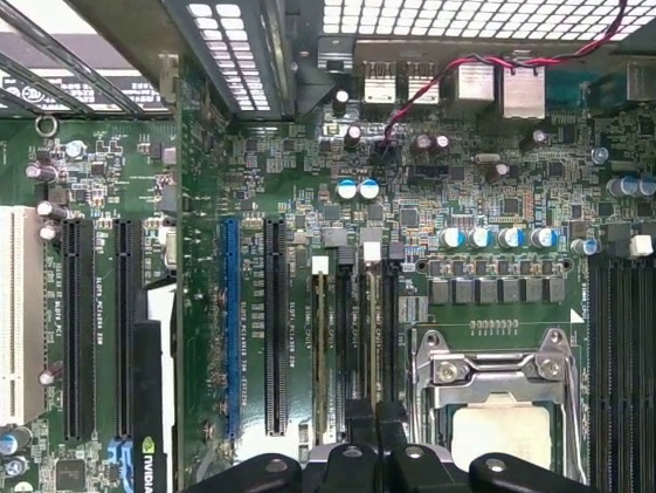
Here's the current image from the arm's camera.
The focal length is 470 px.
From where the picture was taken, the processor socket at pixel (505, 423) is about 20 centimetres away.
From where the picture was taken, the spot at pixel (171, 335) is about 13 centimetres away.
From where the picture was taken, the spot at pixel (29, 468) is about 20 centimetres away.
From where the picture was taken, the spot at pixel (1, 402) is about 18 centimetres away.
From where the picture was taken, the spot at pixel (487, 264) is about 20 centimetres away.
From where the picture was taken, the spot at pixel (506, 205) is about 20 centimetres away.
